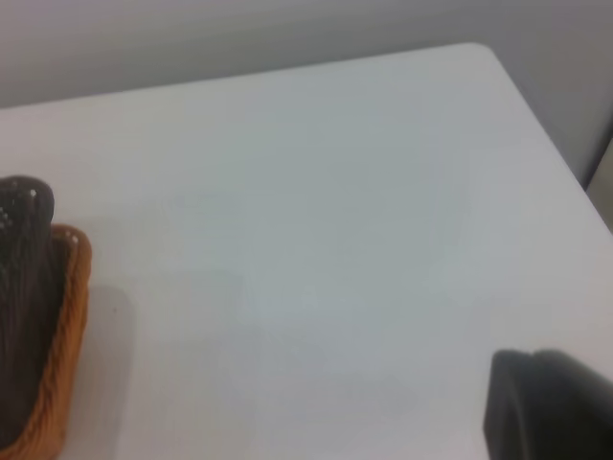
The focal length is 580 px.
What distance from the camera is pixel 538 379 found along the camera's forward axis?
10.8 cm

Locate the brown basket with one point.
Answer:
(61, 356)

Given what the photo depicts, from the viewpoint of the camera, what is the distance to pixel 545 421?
0.095m

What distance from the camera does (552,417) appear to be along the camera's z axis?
9.6 centimetres

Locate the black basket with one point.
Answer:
(19,288)

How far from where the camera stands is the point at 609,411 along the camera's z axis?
0.098 meters
